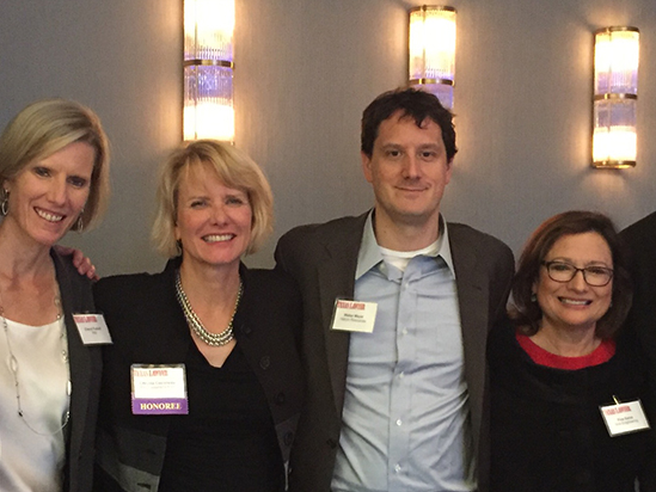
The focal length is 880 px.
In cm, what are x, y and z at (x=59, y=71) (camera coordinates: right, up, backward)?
(-100, 65, -326)

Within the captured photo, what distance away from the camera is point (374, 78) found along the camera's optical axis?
12.4 ft

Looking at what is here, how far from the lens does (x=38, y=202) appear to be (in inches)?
84.3

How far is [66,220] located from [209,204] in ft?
1.18

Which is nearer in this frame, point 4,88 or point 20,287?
point 20,287

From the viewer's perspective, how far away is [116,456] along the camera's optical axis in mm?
2204

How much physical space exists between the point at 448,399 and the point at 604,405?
40cm

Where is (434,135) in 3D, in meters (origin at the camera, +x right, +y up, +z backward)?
(0.29, 0.30, -2.43)

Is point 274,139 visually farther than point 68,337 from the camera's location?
Yes

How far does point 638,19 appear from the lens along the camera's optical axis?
4297 millimetres

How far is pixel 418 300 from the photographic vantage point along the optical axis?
239 centimetres

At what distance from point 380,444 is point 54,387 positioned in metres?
0.84

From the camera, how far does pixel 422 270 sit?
244cm

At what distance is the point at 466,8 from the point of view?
395cm

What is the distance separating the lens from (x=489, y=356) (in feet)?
7.95

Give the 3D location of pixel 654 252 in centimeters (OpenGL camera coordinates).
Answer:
(90, -2, -245)

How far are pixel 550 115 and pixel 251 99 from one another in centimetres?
146

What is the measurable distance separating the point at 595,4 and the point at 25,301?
3130 millimetres

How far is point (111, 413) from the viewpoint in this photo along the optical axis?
2.20 metres

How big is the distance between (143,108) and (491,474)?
76.5 inches

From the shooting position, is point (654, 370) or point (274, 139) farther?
point (274, 139)
